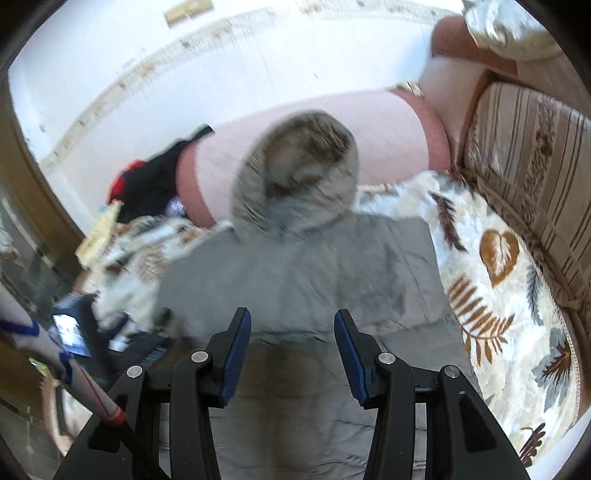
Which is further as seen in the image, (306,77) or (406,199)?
(306,77)

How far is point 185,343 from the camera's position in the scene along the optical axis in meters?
0.32

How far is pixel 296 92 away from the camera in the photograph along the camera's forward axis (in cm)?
62.8

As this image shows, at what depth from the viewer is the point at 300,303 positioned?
0.30 meters

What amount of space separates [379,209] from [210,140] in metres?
0.51

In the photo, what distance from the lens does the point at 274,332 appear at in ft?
0.97

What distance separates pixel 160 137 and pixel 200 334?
78.9 cm

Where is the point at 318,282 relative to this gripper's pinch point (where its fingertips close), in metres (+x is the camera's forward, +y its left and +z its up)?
(0.182, -0.035, -0.001)

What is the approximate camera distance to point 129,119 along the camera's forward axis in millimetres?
603

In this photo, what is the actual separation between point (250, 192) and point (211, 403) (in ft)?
1.39

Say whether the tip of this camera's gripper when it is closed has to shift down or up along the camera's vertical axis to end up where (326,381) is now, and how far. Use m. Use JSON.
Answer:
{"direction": "down", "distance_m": 0.121}

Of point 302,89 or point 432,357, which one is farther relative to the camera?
point 302,89

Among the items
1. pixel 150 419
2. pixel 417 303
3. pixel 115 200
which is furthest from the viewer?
pixel 115 200

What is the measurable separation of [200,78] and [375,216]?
28.58 inches

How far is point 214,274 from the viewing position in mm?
363

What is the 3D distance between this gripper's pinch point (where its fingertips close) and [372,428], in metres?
0.20

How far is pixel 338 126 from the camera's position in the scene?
41.0 centimetres

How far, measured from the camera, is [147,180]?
65.8cm

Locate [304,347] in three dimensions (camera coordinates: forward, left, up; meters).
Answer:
(0.292, -0.017, -0.125)

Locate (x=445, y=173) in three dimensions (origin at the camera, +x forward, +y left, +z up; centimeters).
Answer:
(49.8, -42.9, 22.8)

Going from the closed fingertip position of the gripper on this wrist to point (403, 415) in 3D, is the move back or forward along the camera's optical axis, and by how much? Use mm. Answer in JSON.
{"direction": "back", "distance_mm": 85}

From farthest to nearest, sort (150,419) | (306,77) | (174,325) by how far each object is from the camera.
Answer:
1. (306,77)
2. (174,325)
3. (150,419)

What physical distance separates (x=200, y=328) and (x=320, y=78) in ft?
2.61

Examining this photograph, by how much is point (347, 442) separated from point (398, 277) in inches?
8.98

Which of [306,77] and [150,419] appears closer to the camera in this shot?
[150,419]

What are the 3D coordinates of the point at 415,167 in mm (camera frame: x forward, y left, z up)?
(513, -332, 238)

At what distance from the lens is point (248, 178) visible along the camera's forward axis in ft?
1.43
